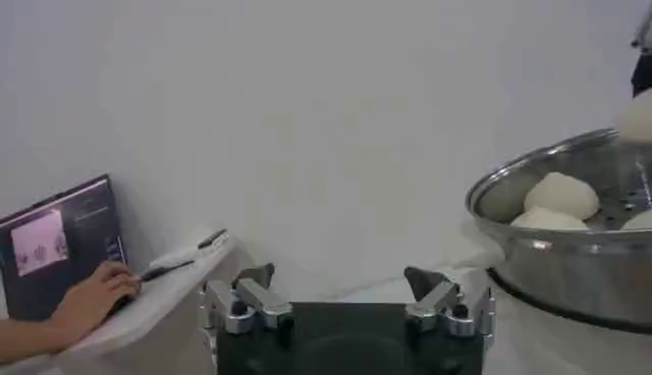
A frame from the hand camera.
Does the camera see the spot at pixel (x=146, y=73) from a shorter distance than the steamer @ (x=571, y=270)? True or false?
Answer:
false
